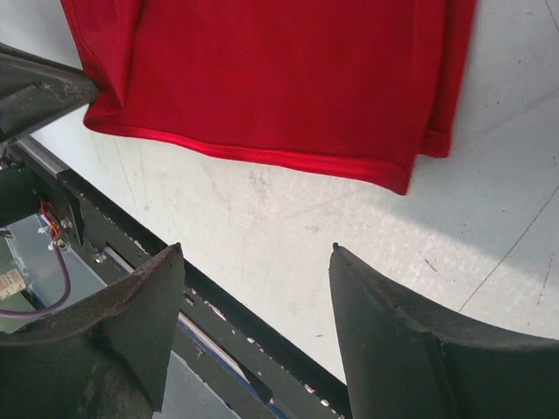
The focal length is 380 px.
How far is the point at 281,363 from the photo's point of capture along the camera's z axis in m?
0.267

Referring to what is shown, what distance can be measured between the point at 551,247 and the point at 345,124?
83 mm

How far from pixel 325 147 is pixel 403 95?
0.131ft

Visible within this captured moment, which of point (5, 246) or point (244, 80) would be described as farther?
point (5, 246)

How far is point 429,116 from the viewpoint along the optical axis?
0.432ft

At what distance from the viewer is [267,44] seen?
0.526 feet

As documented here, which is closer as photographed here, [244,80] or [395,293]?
[395,293]

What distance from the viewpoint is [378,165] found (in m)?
0.150

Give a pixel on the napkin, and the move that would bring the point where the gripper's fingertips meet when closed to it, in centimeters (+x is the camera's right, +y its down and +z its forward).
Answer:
(279,78), offset (0.9, -7.4, 1.4)

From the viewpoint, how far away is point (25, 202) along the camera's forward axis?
1.372ft

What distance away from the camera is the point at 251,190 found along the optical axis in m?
0.211

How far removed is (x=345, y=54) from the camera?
141 millimetres

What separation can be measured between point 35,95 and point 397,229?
0.235 m

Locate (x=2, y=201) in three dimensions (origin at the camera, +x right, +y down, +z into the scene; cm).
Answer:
(-30.8, -0.9, 39.9)

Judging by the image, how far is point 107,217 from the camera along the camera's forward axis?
0.359 meters

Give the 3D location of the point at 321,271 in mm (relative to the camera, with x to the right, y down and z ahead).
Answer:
(22, 33, 203)

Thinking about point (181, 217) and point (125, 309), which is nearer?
point (125, 309)

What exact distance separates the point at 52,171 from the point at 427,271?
15.68 inches
